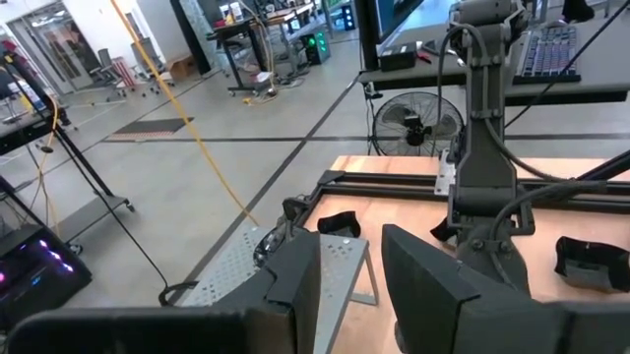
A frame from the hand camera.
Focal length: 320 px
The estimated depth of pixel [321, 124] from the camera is 321 centimetres.
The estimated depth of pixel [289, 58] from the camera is 469 centimetres.
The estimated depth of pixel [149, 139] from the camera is 404 centimetres.
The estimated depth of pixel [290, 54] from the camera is 466 centimetres.
